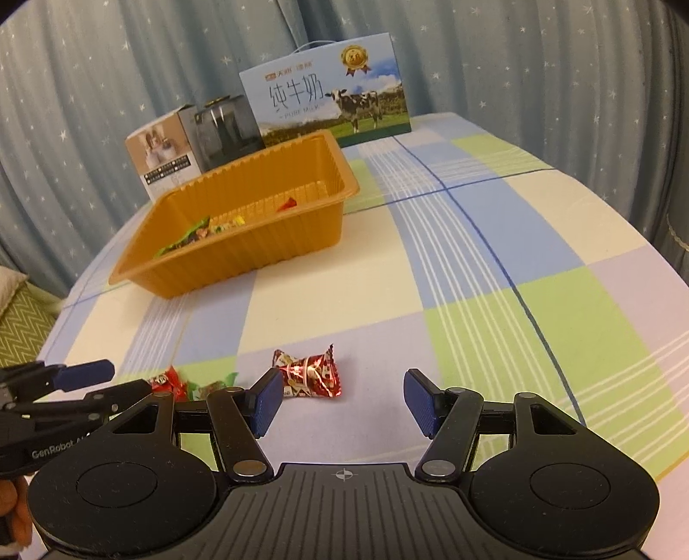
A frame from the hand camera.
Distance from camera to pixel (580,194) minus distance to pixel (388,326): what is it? The gap is 54 millimetres.
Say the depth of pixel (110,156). Roughly 682 millimetres from the viewpoint.
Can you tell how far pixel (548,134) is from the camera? About 767 millimetres from the camera.
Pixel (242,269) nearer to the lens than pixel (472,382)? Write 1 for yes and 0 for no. 0
